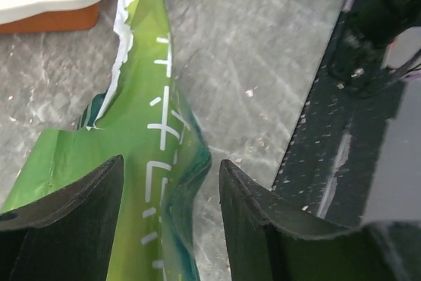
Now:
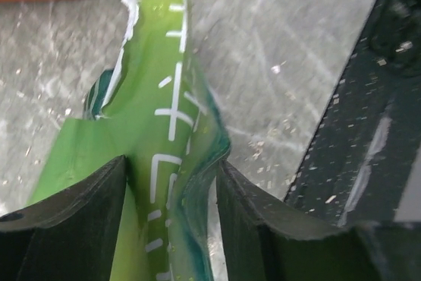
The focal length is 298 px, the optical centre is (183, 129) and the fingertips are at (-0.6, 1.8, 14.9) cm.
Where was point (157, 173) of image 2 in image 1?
[151, 177]
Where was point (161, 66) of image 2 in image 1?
[150, 88]
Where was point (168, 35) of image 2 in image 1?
[155, 62]
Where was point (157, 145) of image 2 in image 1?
[150, 153]
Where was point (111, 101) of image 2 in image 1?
[104, 115]
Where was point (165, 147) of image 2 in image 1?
[157, 155]
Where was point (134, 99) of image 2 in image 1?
[127, 114]
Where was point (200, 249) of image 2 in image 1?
[187, 251]
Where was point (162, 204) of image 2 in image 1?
[156, 203]
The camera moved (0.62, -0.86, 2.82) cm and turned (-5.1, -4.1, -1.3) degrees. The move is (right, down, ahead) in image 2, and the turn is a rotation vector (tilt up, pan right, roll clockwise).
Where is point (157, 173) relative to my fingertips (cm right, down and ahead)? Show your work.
In image 1: (151, 177)
Lens distortion: small
With the camera's turn undone = (151, 177) rotated by (5.1, 4.1, 1.3) degrees = (172, 149)
Disparity in y = 149 − 173 = -24 px
Pixels from centre = 149 − 129 = 20 px
Depth = (focal length × move down − pixels from centre × move ahead) ÷ disparity = (298 × (-0.86) − 20 × 2.82) ÷ (-24) = (-256.28 − 56.4) ÷ (-24) = -312.68 ÷ (-24) = 13.0 cm
Right of the camera = (x − centre x) × depth ÷ focal length = (157 − 183) × 13.0 ÷ 298 = -1.1 cm
Down from the camera = (y − centre y) × depth ÷ focal length = (173 − 129) × 13.0 ÷ 298 = 1.9 cm
From the fingertips = (right, down, depth) − fingertips = (-1.1, 1.9, 13.0) − (-0.6, 1.8, 14.9) = (-0.5, 0.1, -1.9) cm
If I closed now, would that point be between the fingertips? maybe
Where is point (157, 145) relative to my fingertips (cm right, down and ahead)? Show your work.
In image 1: (150, 153)
Lens distortion: small
With the camera's turn undone = (150, 153) rotated by (5.1, 4.1, 1.3) degrees = (171, 126)
Disparity in y = 126 − 145 = -19 px
Pixels from centre = 126 − 129 = -3 px
Depth = (focal length × move down − pixels from centre × move ahead) ÷ disparity = (298 × (-0.86) − (-3) × 2.82) ÷ (-19) = (-256.28 − (-8.46)) ÷ (-19) = -247.82 ÷ (-19) = 13.0 cm
Right of the camera = (x − centre x) × depth ÷ focal length = (157 − 183) × 13.0 ÷ 298 = -1.1 cm
Down from the camera = (y − centre y) × depth ÷ focal length = (145 − 129) × 13.0 ÷ 298 = 0.7 cm
From the fingertips = (right, down, depth) − fingertips = (-1.1, 0.7, 13.0) − (-0.6, 1.8, 14.9) = (-0.5, -1.1, -1.9) cm
If I closed now, would that point be between the fingertips? no
